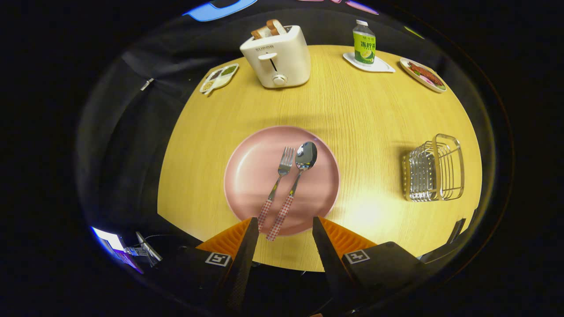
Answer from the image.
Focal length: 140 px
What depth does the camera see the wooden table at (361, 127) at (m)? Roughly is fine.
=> 0.24 metres
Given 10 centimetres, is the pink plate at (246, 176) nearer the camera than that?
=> no
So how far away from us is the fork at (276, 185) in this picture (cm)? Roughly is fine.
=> 25 centimetres
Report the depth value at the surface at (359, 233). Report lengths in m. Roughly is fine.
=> 0.19 metres
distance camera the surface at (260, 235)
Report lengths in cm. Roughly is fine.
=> 24 centimetres
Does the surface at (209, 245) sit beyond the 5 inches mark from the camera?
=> no
